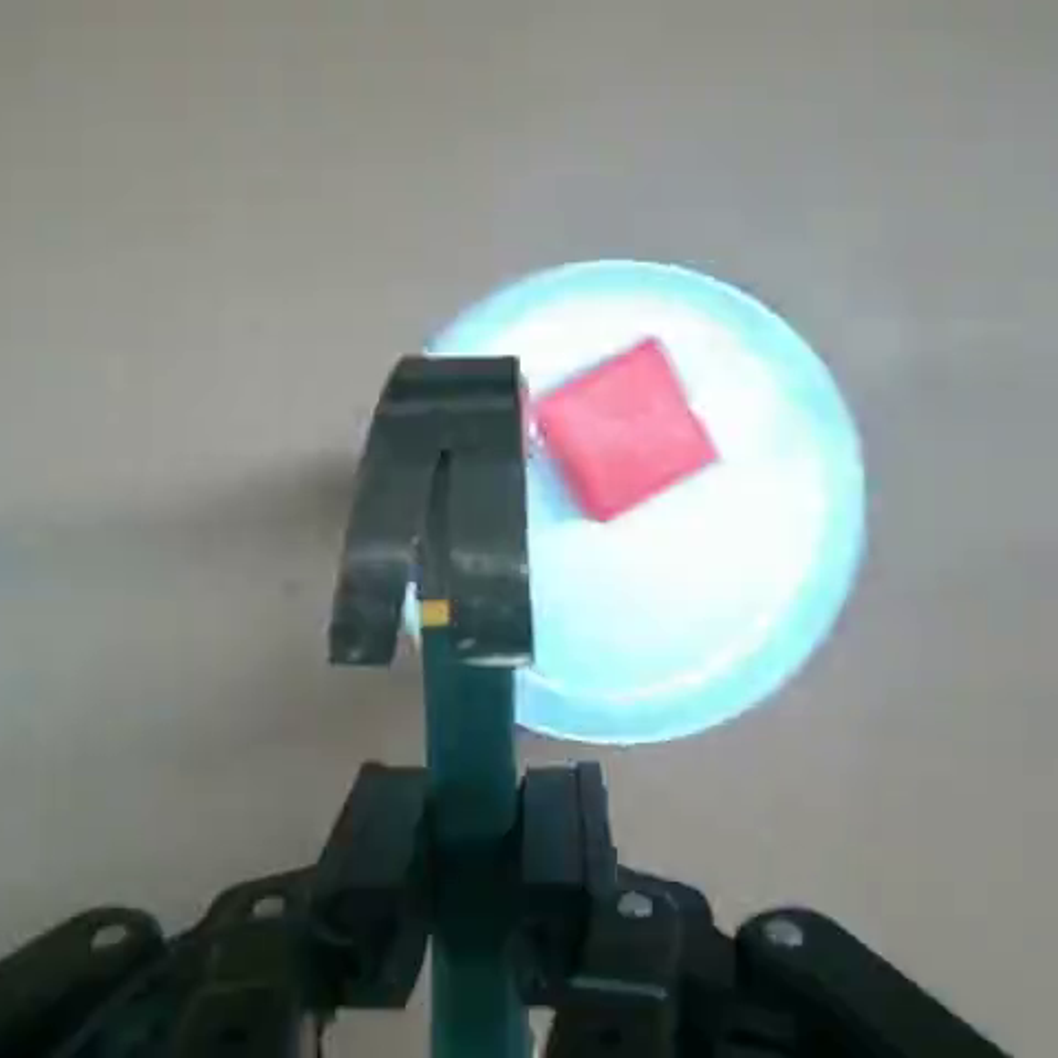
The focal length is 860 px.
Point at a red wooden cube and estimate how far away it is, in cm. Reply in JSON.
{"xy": [622, 430], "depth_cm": 28.7}
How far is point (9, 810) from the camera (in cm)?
33.8
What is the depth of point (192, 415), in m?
0.330
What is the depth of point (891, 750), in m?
0.360
